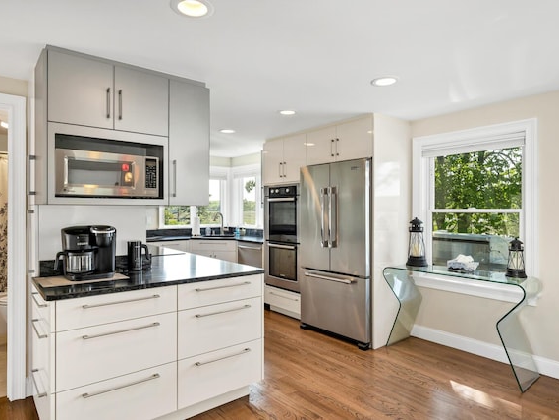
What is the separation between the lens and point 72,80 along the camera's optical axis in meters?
2.17

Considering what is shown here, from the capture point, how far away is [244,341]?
2.54m

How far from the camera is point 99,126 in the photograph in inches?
89.6

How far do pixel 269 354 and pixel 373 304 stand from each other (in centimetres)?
110

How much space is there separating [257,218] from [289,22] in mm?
4292

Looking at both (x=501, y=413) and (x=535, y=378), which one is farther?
(x=535, y=378)

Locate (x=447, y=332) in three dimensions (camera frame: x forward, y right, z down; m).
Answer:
(3.70, 1.66, 1.21)

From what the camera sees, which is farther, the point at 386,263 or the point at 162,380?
the point at 386,263

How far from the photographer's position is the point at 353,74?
260 cm

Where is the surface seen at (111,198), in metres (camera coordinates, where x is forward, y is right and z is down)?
(2.36, -1.08, -0.08)

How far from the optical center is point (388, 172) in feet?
12.1

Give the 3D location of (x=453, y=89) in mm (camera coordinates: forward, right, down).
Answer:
(2913, 1352, -940)

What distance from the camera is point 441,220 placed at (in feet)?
12.7

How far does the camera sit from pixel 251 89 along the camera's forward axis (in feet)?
9.54

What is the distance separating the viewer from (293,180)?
14.5ft

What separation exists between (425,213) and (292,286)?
67.7 inches

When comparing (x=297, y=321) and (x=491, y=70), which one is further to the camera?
(x=297, y=321)

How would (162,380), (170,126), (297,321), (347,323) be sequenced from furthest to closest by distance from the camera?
(297,321) → (347,323) → (170,126) → (162,380)

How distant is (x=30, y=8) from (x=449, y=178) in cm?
362

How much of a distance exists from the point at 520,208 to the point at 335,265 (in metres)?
1.72

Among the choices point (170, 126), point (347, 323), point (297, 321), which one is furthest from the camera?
point (297, 321)

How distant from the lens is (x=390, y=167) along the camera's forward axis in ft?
12.2

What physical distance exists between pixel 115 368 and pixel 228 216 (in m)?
4.53
